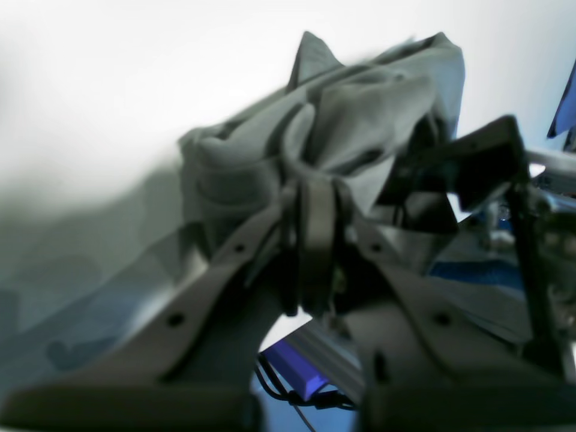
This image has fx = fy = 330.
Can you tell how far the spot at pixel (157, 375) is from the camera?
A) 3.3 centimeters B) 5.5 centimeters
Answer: B
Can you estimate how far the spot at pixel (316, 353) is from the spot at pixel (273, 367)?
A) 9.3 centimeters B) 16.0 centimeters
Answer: A
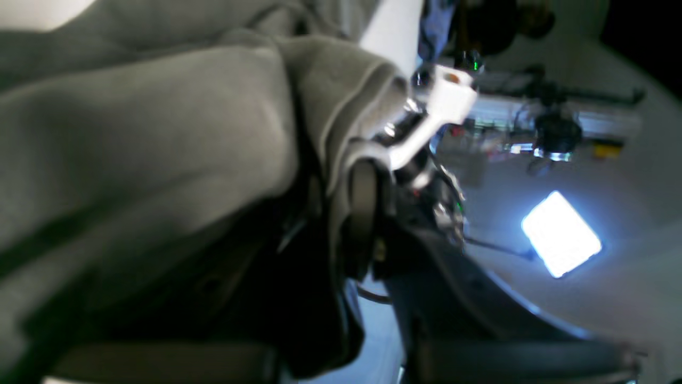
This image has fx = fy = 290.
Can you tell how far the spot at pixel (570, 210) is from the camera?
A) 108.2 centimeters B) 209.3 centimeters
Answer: A
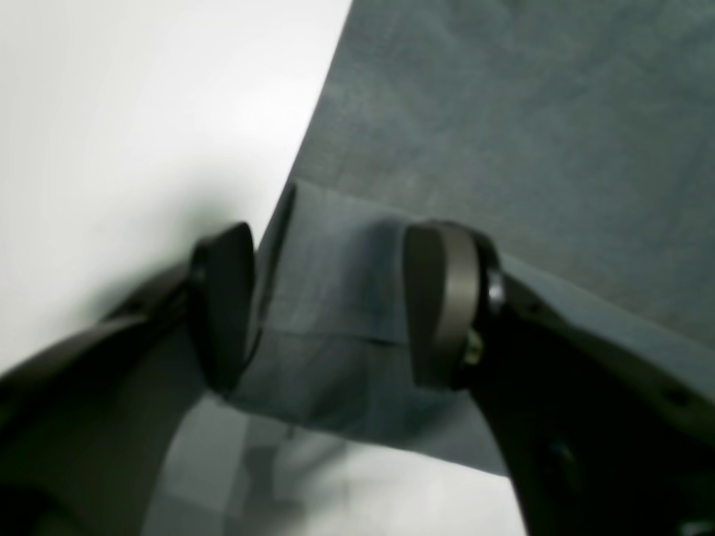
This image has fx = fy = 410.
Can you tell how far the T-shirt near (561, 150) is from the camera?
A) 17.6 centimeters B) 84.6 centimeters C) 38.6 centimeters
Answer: A
